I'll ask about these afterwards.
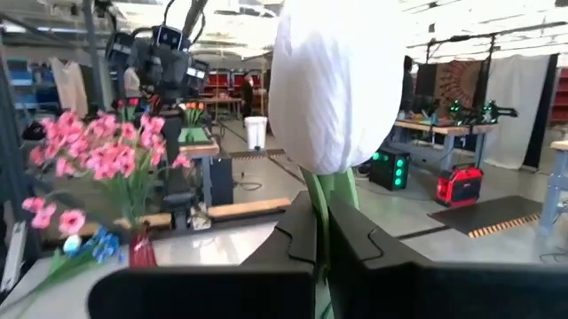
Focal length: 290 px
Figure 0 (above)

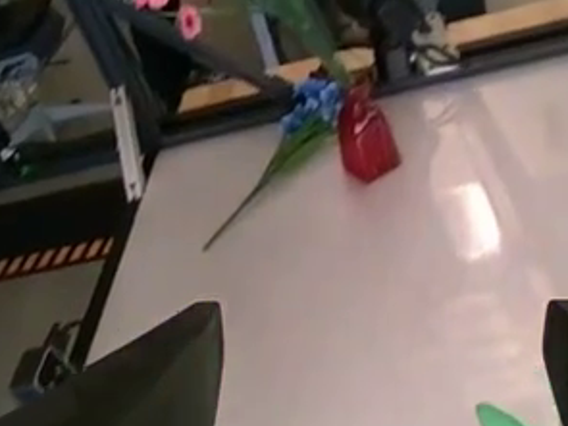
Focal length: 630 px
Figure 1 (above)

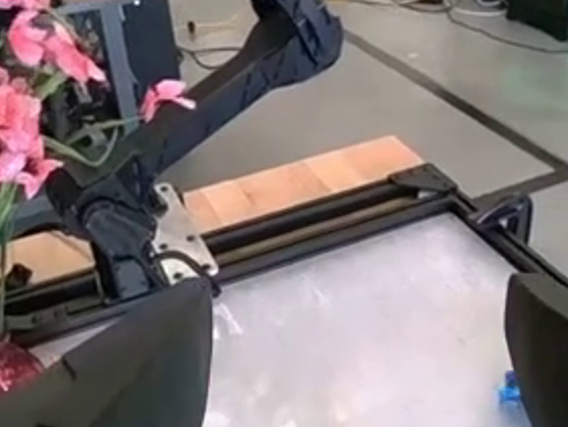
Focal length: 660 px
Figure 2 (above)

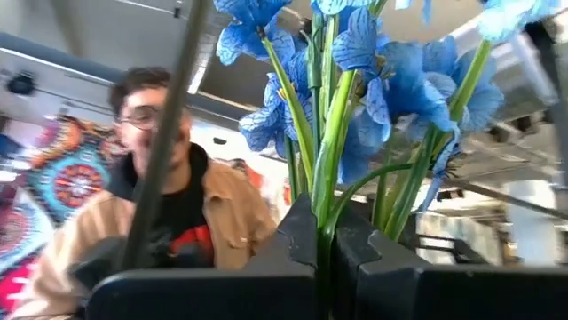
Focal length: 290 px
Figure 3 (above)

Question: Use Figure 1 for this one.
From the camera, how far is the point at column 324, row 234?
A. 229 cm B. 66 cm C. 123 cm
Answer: B.

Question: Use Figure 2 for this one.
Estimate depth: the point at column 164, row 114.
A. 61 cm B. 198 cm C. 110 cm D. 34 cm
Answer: A.

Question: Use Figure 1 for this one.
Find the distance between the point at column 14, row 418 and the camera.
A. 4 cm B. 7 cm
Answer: B.

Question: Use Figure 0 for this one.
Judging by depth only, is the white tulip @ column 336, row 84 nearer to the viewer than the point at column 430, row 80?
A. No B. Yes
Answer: B.

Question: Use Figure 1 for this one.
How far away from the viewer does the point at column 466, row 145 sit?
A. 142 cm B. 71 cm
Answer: B.

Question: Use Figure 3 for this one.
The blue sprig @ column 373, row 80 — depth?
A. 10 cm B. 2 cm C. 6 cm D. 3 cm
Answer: A.

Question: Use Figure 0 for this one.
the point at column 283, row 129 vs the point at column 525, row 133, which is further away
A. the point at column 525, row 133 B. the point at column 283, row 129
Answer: A.

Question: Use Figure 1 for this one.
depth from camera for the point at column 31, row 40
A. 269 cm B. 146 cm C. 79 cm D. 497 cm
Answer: A.

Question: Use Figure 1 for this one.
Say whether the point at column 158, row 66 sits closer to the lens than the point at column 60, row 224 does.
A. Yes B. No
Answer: A.

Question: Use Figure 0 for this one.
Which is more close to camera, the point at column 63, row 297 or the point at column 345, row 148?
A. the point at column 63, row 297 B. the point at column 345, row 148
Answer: B.

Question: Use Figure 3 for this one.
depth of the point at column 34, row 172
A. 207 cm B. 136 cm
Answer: B.

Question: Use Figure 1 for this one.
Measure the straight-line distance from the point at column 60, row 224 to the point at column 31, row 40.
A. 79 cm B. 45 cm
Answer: A.

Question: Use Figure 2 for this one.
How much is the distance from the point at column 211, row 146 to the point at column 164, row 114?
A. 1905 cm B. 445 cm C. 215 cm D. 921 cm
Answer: C.

